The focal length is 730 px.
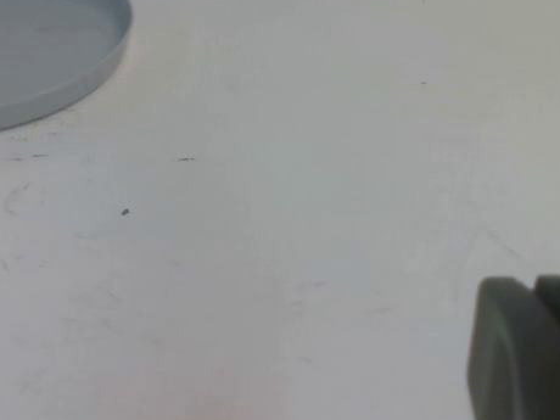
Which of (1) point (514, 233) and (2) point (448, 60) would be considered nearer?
(1) point (514, 233)

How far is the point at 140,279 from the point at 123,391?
0.172ft

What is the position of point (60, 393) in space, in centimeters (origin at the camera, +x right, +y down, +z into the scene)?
(-7.8, 6.5, 26.0)

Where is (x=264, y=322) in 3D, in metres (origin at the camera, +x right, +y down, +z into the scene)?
(-0.006, 0.043, 0.284)

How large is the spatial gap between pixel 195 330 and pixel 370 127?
0.151 meters

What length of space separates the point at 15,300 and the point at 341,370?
131mm

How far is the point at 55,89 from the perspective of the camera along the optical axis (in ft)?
1.227

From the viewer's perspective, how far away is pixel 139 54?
1.392 feet

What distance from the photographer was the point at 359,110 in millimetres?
385

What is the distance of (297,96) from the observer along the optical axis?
0.393 metres

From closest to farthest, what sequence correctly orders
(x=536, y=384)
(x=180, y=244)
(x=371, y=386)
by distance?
1. (x=536, y=384)
2. (x=371, y=386)
3. (x=180, y=244)

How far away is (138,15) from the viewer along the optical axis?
46.0 cm

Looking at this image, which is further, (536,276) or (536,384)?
(536,276)

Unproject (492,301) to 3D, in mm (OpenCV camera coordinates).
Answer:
(31, 13, 110)

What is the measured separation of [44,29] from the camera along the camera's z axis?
441 mm

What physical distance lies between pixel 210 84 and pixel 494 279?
18.8 cm

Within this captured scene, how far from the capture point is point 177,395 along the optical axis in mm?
260

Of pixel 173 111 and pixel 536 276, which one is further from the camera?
pixel 173 111

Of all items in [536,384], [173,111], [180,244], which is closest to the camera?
[536,384]

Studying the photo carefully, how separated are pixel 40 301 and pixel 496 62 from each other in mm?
278

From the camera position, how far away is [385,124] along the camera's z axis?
14.77 inches

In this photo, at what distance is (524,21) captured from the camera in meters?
0.450

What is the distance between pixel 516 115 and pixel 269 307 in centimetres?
17.8
